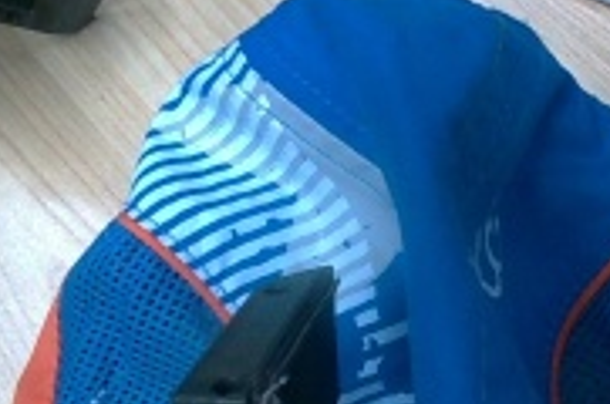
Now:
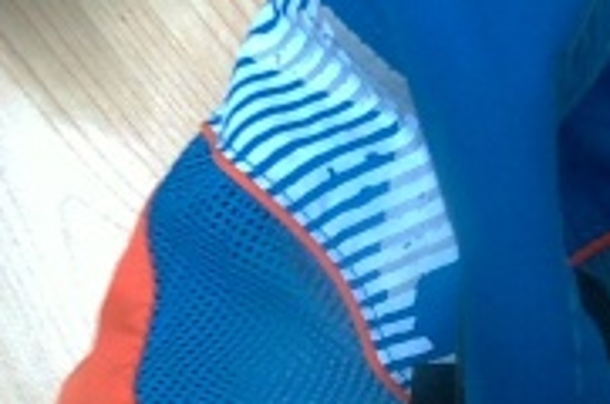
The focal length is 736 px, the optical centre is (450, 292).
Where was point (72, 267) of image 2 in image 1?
hidden
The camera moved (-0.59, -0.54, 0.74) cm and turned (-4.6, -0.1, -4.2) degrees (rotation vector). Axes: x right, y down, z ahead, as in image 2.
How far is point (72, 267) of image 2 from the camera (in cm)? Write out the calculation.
Match in image 1: hidden, so can't triangulate
Estimated depth ≈ 16.8 cm
